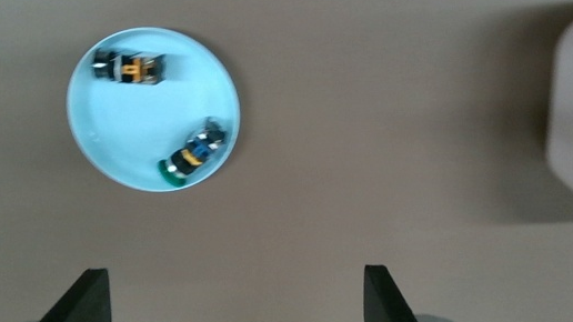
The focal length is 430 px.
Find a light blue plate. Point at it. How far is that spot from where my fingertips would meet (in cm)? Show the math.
Where the fingertips would meet: pixel (239, 275), depth: about 16.4 cm
Light blue plate: pixel (128, 127), depth: about 48.3 cm
Ahead = object depth - fingertip depth = 48.3 - 16.4 = 31.9 cm
Right of the fingertips: about -14.5 cm
Down from the fingertips: about -4.6 cm
Total distance = sqrt(ahead^2 + right^2 + down^2) = sqrt(31.9^2 + (-14.5)^2 + (-4.6)^2) = 35.3 cm
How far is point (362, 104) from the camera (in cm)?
47.4
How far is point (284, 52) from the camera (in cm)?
45.9
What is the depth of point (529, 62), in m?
0.456
